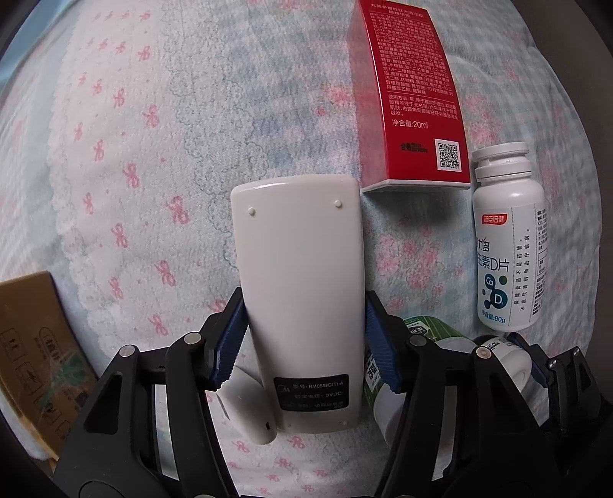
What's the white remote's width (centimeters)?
5.5
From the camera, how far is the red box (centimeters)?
8.9
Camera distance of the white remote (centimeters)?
10.3
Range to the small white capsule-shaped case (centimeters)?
11.3
